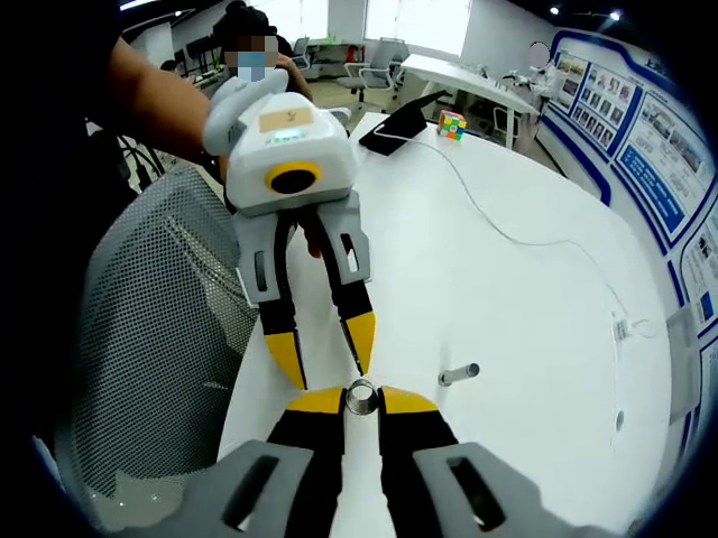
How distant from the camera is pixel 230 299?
0.227 m

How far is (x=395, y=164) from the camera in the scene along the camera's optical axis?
0.393 meters

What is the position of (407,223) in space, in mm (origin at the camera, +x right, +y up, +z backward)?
(61, 73, -314)

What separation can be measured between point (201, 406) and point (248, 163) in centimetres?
24.4

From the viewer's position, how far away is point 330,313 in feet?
0.793

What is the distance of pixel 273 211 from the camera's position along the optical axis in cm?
14.1

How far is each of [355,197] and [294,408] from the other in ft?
0.441

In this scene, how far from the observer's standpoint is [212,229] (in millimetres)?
190

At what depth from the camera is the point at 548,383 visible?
204 millimetres

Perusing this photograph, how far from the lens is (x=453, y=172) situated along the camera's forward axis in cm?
39.7

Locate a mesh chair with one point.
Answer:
[158,337]

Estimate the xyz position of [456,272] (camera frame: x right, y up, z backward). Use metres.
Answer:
(0.115, 0.004, -0.277)

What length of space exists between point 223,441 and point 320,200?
24.0cm

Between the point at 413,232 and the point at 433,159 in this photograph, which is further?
the point at 433,159

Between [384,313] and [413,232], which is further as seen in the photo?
[413,232]

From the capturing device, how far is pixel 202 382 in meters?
0.187

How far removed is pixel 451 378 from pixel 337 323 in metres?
0.124

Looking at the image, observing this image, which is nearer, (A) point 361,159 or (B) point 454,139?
(A) point 361,159

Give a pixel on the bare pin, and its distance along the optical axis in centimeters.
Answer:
(459, 373), 17.5 centimeters
